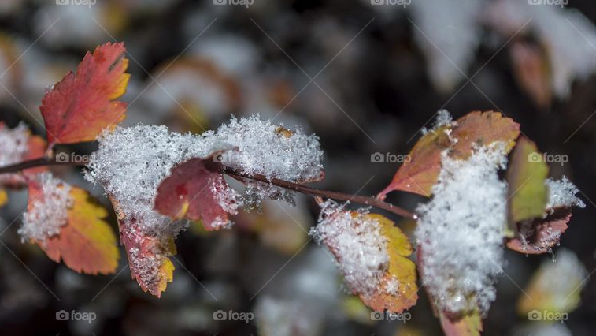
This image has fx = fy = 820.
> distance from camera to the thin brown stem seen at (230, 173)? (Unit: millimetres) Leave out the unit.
171
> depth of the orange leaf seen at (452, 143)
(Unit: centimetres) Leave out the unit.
17.3
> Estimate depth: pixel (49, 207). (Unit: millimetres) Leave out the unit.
198
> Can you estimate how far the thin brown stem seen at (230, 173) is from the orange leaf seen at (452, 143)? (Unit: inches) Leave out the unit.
1.9
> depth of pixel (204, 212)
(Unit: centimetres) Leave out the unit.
16.3
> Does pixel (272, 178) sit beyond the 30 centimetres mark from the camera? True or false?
false
